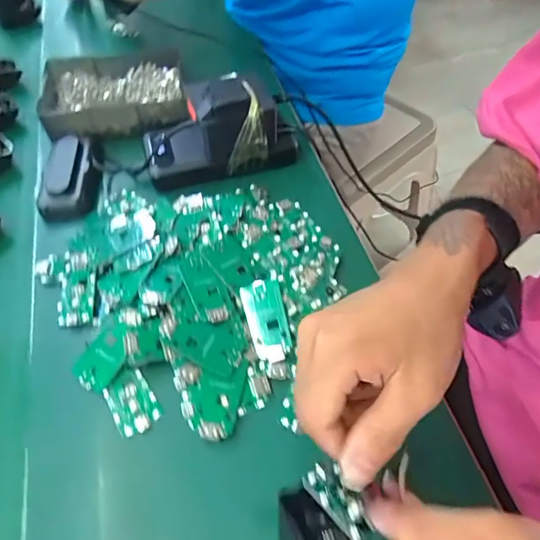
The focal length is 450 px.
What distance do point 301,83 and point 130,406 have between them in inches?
20.24

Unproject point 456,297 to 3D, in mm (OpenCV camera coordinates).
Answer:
(100, 15, 243)

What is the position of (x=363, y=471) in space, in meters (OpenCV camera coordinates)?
(0.046, 0.099, 0.222)

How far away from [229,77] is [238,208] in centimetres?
13.4

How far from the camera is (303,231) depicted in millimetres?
425

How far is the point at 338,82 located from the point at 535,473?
54.2 cm

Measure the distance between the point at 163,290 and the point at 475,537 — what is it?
0.864 ft

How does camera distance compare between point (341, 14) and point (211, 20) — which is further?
point (211, 20)

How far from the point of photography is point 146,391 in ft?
1.100

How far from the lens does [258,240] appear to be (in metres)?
0.404

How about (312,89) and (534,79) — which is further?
(312,89)

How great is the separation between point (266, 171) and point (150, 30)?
0.342 m

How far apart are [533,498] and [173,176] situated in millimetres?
418

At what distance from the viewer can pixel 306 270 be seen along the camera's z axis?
1.257ft

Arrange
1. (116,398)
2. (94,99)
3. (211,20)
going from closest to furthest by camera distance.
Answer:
1. (116,398)
2. (94,99)
3. (211,20)

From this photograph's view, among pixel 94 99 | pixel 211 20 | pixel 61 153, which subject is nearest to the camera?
pixel 61 153

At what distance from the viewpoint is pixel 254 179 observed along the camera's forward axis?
47.0cm

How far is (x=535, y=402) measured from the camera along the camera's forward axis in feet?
1.259

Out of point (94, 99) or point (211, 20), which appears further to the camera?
point (211, 20)

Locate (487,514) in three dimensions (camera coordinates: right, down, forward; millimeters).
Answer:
(103, 115, 213)

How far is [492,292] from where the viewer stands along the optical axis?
1.063 ft

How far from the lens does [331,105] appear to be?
684mm

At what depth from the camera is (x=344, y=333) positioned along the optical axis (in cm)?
22.4
